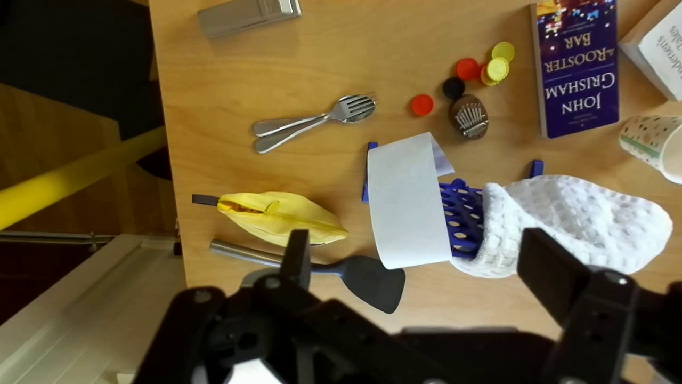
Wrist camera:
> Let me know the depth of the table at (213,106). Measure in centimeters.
60.2 cm
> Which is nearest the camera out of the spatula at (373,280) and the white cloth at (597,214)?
The white cloth
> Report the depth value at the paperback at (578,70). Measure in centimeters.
53.7 cm
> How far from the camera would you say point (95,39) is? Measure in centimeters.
127.4 cm
